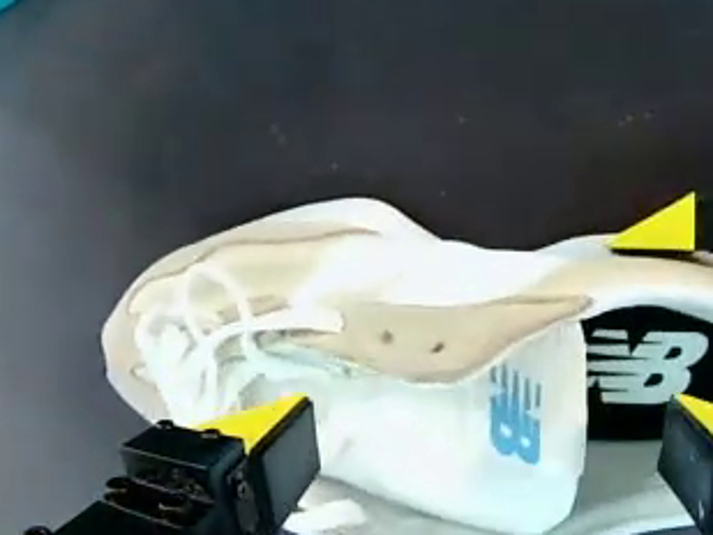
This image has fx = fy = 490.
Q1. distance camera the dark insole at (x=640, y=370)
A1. Estimated at 15.3 cm.

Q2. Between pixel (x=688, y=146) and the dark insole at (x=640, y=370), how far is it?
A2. My estimate is 9.8 cm.

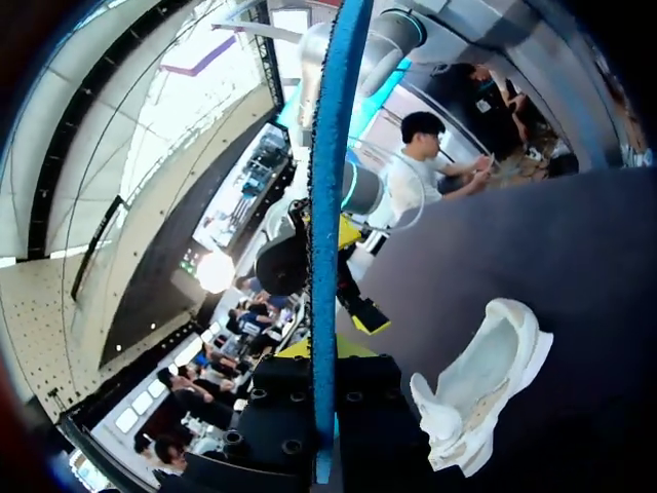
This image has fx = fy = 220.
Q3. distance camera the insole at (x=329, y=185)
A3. Estimated at 5.3 cm.

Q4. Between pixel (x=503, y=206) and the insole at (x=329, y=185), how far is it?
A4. My estimate is 52.7 cm.

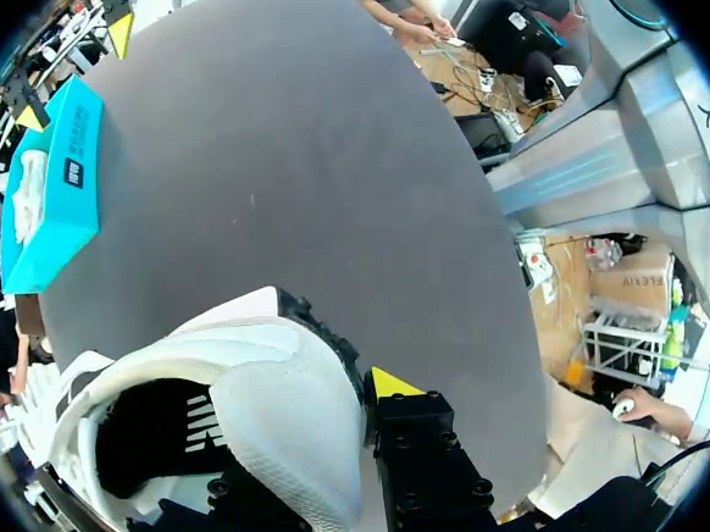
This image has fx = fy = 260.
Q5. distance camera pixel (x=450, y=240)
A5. Estimated at 35.6 cm.

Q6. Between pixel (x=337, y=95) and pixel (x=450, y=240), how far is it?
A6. My estimate is 28.8 cm.

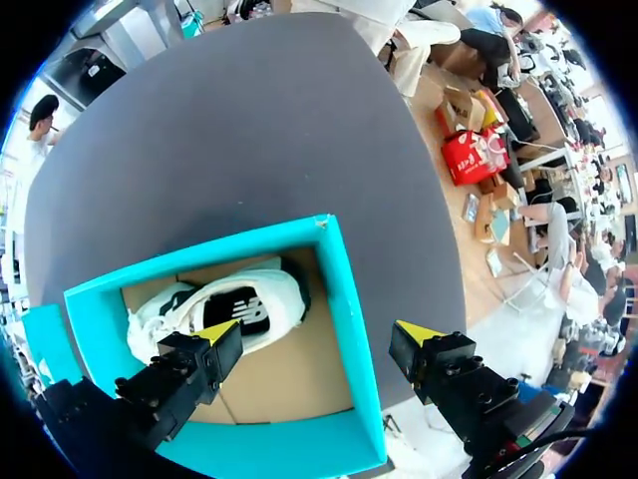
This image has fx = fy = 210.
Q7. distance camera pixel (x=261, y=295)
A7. Estimated at 16.4 cm.

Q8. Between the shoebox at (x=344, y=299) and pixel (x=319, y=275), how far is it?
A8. My estimate is 12.5 cm.

